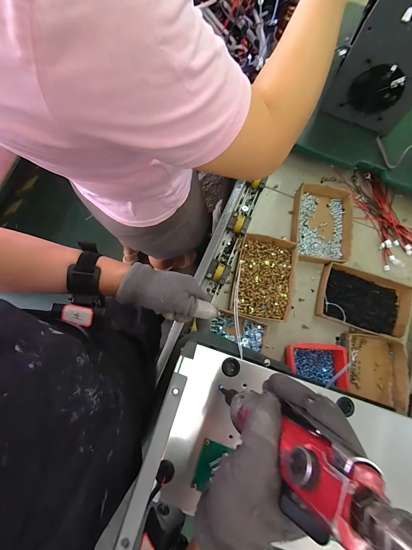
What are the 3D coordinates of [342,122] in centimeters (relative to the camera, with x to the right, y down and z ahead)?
(39.4, -43.9, 67.7)

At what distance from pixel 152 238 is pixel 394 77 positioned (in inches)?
27.27

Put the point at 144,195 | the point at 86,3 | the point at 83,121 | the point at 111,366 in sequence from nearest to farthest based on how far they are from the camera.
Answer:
the point at 86,3, the point at 83,121, the point at 111,366, the point at 144,195

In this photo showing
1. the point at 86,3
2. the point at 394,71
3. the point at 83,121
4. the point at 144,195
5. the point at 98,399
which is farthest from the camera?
the point at 394,71

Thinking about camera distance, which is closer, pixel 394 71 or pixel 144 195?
pixel 144 195

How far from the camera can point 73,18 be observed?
0.459 ft

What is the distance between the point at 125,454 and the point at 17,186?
1.712m

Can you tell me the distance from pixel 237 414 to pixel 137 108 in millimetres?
277

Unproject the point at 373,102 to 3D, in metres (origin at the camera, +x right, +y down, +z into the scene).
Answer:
(0.437, -0.448, 0.611)

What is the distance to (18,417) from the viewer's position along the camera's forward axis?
0.136m

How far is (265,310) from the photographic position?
605mm

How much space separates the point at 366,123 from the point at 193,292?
0.724m

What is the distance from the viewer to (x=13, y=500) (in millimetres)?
119

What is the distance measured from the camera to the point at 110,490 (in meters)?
0.237

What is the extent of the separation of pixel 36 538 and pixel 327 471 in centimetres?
18.1

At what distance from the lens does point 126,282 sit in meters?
0.287

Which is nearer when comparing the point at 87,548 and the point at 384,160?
the point at 87,548

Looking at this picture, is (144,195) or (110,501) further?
(144,195)

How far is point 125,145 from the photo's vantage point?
8.27 inches

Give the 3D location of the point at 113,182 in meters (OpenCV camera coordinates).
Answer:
(-0.139, -0.138, 0.351)

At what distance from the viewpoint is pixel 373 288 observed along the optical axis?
2.101 feet

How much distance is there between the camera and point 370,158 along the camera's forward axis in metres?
0.657

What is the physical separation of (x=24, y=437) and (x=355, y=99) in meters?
0.893
